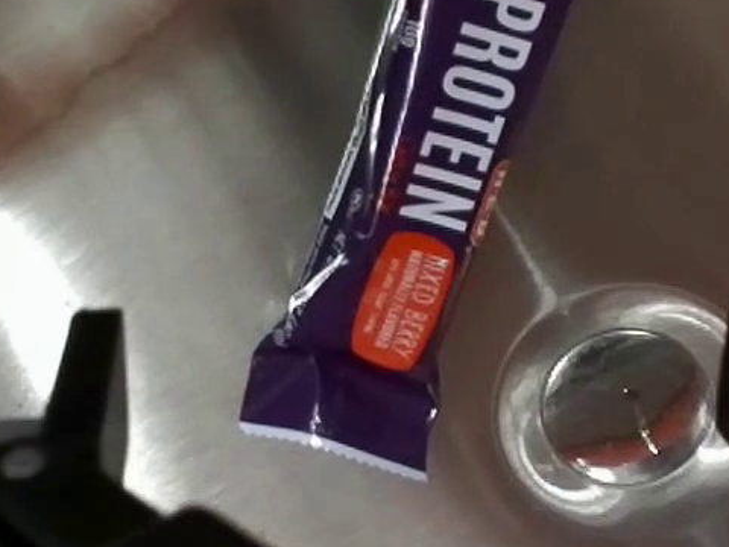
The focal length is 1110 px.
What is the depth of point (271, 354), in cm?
27.9
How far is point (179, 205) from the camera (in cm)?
28.3
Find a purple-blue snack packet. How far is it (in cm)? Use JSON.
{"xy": [343, 389], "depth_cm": 27.5}
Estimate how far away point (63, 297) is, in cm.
28.8
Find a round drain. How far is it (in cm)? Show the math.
Location: (626, 409)
Edge pixels: (625, 328), (625, 485)
Span in pixels = 485 - 328 = 157 px
Physical span ~ 4.2 cm
Distance from the camera = focal length * physical span / span in pixels = 1110 * 4.2 / 157 = 29.7 cm
